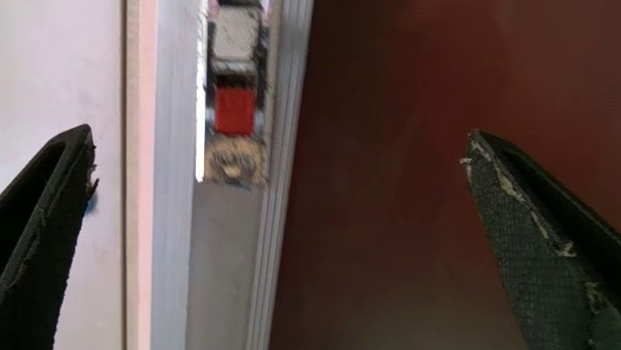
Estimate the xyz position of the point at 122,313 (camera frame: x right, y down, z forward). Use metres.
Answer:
(-0.211, 0.156, 0.574)

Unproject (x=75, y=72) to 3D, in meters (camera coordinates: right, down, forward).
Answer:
(-0.219, -0.096, 0.465)

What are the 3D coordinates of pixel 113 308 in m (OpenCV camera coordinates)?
(-0.221, 0.150, 0.572)

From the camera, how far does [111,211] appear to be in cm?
52.0

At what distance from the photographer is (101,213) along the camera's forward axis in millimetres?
519

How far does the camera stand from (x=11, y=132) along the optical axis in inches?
19.68

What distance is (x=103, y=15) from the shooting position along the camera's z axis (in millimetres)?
440

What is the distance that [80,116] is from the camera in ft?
1.577

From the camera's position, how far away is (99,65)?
45.9cm

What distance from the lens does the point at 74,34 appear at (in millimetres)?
450

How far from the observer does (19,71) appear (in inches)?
18.59

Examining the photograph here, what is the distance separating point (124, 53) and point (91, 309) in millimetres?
301

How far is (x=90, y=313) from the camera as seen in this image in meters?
0.580
